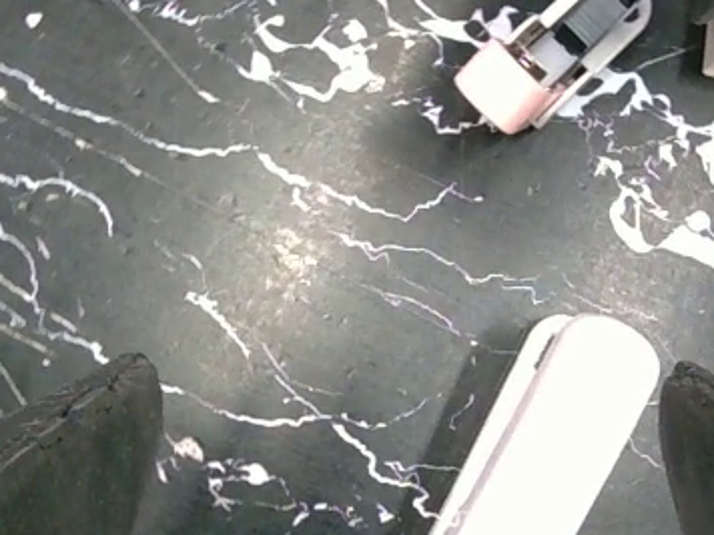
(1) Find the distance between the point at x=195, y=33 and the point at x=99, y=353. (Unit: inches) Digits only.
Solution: 4.3
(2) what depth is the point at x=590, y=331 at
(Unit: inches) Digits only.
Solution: 9.4
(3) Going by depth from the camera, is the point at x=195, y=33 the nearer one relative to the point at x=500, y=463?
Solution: no
